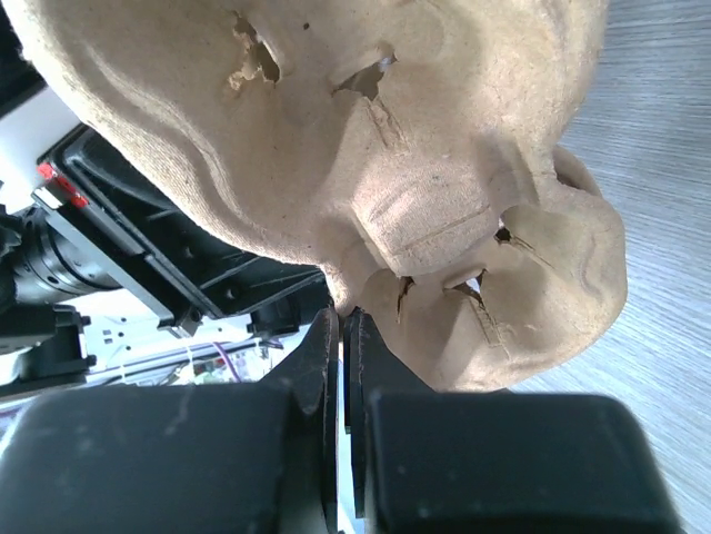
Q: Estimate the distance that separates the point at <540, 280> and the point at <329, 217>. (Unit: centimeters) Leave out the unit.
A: 7.7
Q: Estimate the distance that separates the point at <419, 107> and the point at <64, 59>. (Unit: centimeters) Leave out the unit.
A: 8.2
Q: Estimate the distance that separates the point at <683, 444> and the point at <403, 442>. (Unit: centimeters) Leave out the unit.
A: 31.2
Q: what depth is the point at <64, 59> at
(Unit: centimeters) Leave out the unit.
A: 8.2
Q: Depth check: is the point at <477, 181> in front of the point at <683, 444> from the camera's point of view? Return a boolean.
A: True
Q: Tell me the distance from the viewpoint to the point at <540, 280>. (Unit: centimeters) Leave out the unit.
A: 15.0
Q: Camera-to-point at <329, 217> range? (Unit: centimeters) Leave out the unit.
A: 13.0
